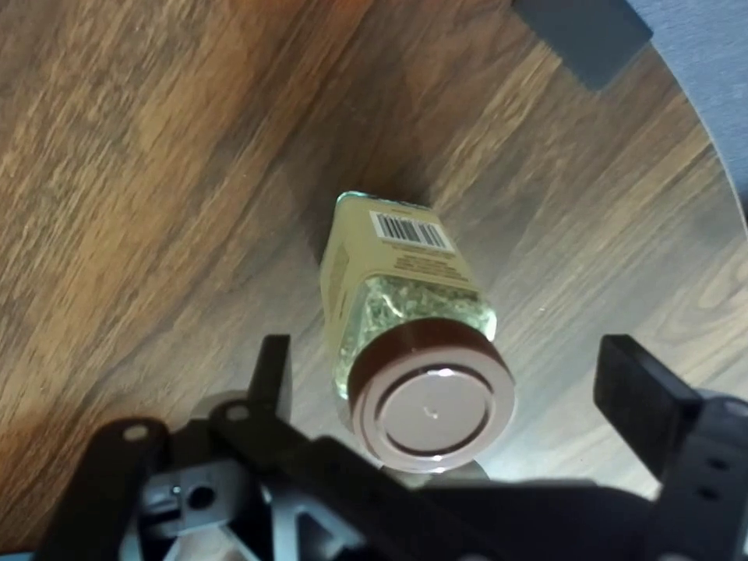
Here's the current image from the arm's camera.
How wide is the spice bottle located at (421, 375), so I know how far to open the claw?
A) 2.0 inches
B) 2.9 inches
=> A
